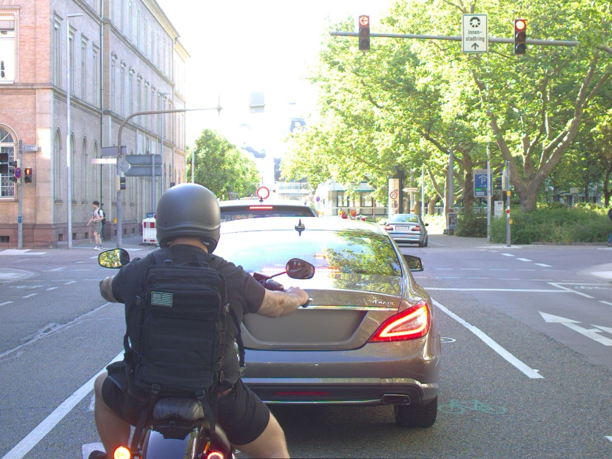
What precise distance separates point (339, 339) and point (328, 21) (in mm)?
68392

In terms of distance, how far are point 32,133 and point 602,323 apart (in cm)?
3403

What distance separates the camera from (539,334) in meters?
16.1

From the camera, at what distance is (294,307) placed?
5.46m

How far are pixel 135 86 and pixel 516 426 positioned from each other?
58.9 metres

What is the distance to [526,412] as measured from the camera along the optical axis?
9913 mm

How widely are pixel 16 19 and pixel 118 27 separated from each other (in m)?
12.5

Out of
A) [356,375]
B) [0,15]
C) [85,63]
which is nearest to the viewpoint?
[356,375]

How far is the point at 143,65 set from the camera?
68600mm

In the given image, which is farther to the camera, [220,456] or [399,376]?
[399,376]

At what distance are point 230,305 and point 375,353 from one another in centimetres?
306

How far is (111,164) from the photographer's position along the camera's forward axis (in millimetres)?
60012

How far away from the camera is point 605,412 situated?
9917mm

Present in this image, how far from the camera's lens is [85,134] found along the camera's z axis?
53492mm

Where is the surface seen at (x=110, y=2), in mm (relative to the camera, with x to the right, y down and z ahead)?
(-8906, -10298, 59798)

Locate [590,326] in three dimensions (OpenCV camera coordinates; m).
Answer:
(3.72, 1.26, 17.13)

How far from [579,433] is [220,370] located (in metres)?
4.90

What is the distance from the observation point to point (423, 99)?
7030 centimetres

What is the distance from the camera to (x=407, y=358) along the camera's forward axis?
7.95 m

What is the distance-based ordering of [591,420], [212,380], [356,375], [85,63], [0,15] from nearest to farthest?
[212,380]
[356,375]
[591,420]
[0,15]
[85,63]

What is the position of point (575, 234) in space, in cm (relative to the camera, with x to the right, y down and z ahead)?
(1094, 20, 5308)

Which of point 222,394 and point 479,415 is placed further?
point 479,415

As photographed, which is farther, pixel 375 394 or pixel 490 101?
pixel 490 101
